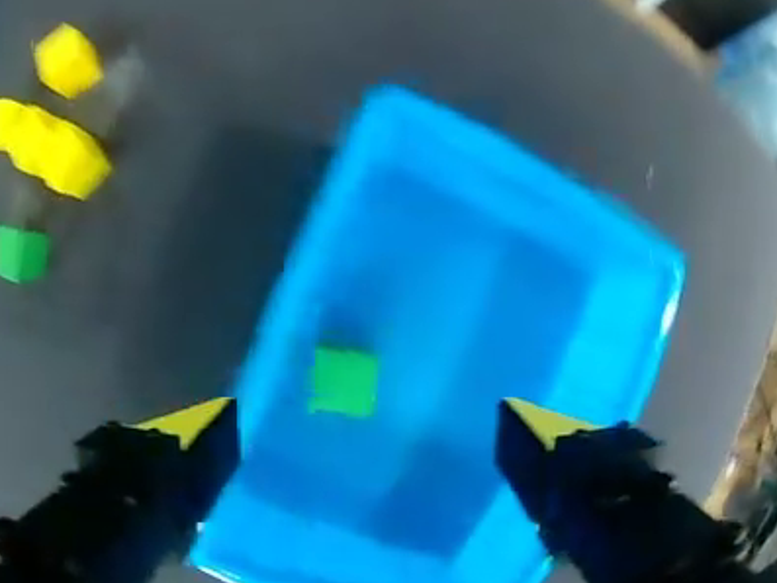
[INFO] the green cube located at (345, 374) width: 3.0 cm
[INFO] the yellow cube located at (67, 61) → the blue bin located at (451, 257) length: 26.7 cm
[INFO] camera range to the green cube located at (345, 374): 18.5 cm
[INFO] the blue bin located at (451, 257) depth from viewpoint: 22.1 cm
